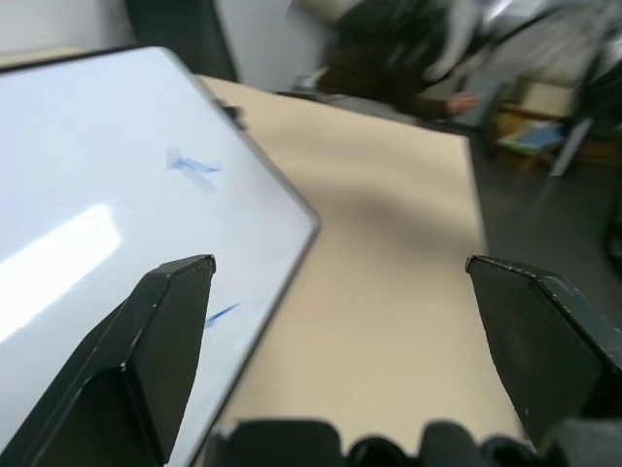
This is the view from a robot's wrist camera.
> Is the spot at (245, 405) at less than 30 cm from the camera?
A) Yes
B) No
A
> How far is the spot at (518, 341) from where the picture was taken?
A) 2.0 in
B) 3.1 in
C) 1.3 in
B
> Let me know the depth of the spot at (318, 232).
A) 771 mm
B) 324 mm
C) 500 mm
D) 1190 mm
B
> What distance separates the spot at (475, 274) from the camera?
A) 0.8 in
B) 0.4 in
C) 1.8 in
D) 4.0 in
D
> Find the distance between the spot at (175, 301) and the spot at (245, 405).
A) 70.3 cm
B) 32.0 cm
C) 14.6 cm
C
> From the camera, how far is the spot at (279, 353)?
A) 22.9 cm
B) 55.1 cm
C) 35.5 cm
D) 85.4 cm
A
